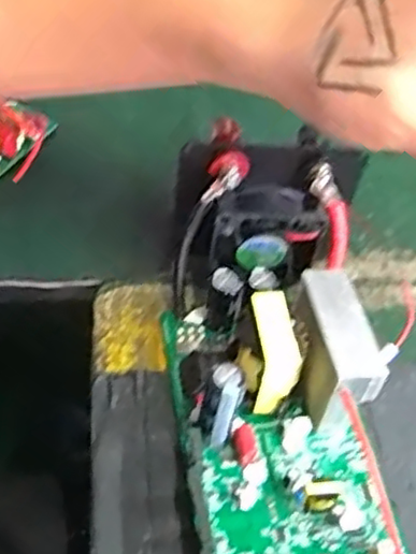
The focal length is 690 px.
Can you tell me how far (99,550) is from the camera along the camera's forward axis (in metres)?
0.31

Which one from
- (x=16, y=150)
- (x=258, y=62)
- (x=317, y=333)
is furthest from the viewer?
(x=16, y=150)

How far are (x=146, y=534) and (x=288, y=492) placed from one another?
0.232 feet

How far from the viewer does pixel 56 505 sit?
0.42 m

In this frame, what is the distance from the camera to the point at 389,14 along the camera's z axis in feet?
0.80

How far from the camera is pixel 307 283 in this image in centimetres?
35.4

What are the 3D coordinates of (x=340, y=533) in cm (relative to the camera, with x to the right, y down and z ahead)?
(6.2, 12.0, 31.5)

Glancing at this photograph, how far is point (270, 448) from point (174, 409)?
0.176 feet

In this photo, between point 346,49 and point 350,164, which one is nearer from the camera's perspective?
point 346,49

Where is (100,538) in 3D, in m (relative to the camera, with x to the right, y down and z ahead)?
(-0.051, 0.123, 0.312)

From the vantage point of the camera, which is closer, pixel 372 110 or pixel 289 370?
pixel 372 110

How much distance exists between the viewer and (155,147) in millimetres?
495

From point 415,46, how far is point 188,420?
19.7 centimetres

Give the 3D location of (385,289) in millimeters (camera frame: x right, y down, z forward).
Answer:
(108, 9, 433)

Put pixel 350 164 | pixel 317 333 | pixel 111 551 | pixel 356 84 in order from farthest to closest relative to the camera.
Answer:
pixel 350 164, pixel 317 333, pixel 111 551, pixel 356 84

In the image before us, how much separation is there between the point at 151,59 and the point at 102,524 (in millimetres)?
211

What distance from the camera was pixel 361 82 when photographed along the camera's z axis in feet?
0.82

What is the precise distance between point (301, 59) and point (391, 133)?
0.140 feet

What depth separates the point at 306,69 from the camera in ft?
0.87

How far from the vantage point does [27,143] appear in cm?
49.3

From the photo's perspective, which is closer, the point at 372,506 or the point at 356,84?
the point at 356,84

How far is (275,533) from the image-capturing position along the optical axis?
31.2 centimetres
